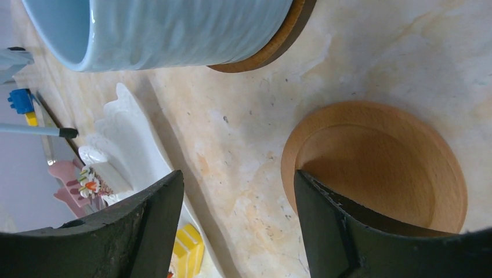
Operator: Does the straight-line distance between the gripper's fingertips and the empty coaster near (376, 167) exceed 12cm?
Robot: no
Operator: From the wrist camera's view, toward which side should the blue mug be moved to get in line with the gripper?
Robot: right
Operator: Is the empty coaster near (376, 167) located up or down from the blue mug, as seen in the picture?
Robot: down
